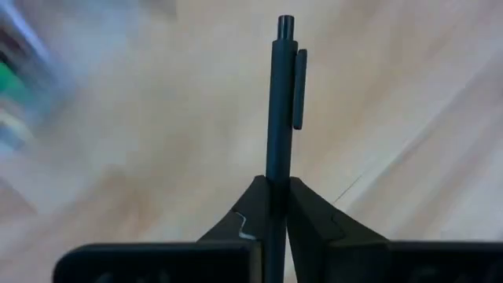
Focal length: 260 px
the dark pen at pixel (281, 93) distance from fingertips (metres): 0.041
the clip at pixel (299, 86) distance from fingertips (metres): 0.044
